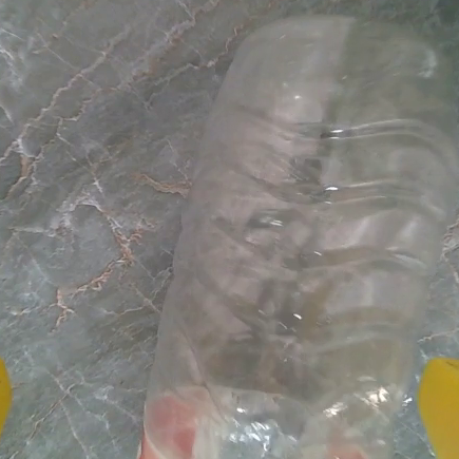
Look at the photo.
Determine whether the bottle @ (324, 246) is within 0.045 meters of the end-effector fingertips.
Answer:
No.
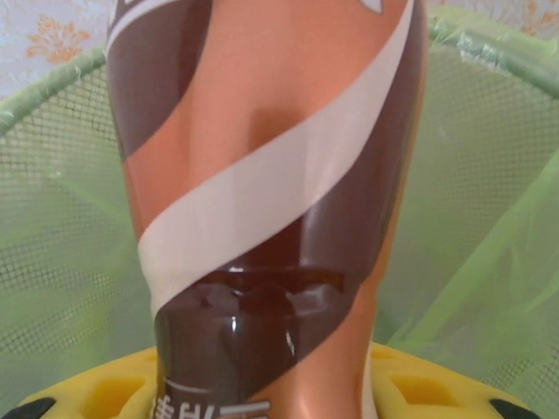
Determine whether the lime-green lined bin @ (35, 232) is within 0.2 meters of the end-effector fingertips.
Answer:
Yes.
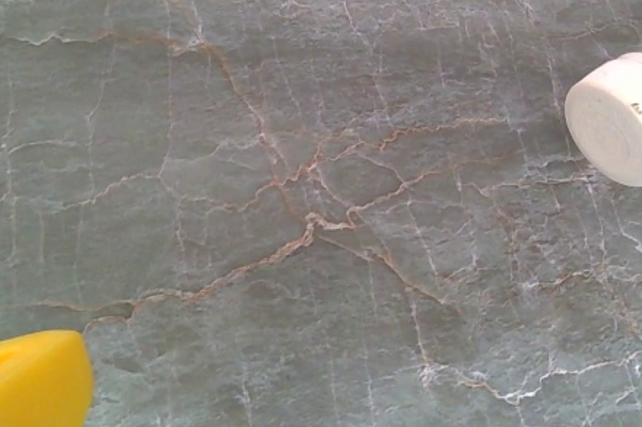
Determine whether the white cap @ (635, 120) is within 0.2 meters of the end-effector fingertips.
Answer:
Yes.
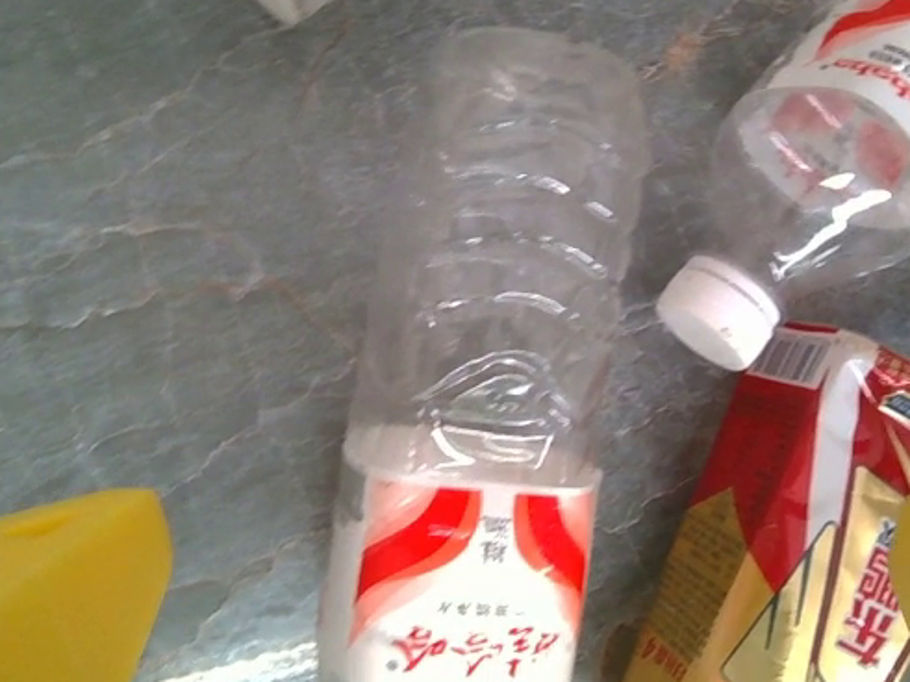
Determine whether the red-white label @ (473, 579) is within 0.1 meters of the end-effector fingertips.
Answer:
Yes.
